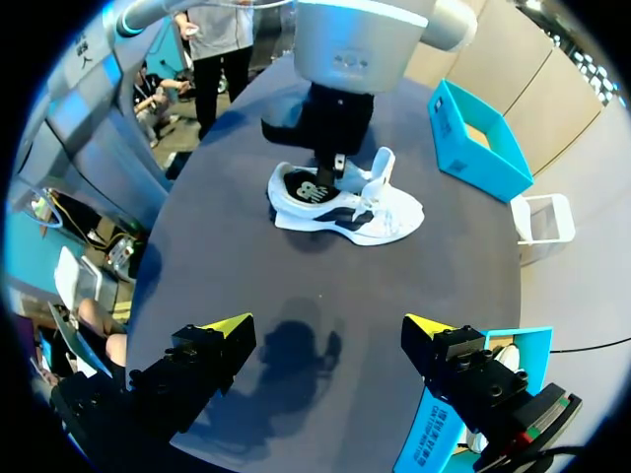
Camera distance of pixel (391, 258), in meters? No need to be exact.
=> 0.39 metres.
Which one is deeper in the image, pixel (219, 89) or pixel (380, 416)?
=> Pixel (219, 89).
Tell me whether pixel (396, 308) is closer to the camera than pixel (391, 142). True or false?
=> True.
Judge whether pixel (213, 162) lies more than 0.3 metres away from the camera. True or false?
=> True.
Could you estimate how far pixel (348, 77) is from the camera, in meters? No need to be exact.
=> 0.11 metres.
Roughly how far is pixel (391, 258) from pixel (219, 89) in the actual scene, in meters? No need to be exact.
=> 2.43 metres.
